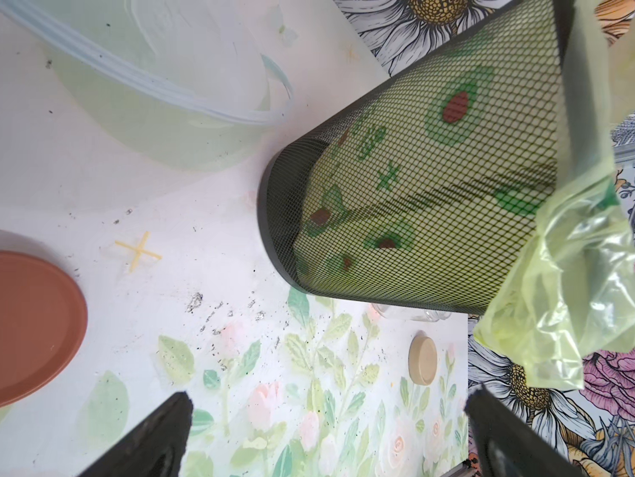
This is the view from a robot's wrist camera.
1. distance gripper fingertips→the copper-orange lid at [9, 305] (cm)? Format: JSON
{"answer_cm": 19.6}
